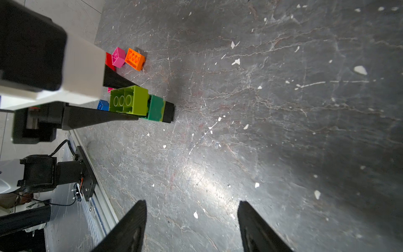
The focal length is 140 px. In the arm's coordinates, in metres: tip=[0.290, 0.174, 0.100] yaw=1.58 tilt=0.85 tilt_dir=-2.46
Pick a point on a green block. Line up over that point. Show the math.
Green block: at (150, 106)
Spot straight below the gripper: (240, 183)
Error right in the picture ≈ -0.102 m
Error up in the picture ≈ 0.091 m
Picture right, in the arm's axes = (cos(yaw), sin(yaw)) = (cos(1.58), sin(1.58)) = (-0.009, 1.000)
Picture up, in the arm's axes = (-sin(yaw), cos(yaw)) = (-1.000, -0.009)
Move = error right × picture right + error up × picture up = -0.102 × (-0.009, 1.000) + 0.091 × (-1.000, -0.009) = (-0.090, -0.103) m
Goal = tip + move = (0.290, 0.174) + (-0.090, -0.103) = (0.200, 0.071) m
Distance to move = √((-0.090)² + (-0.103)²) = 0.137 m
Lined up before the move (within 0.02 m)? 0.137 ≥ 0.02, so no
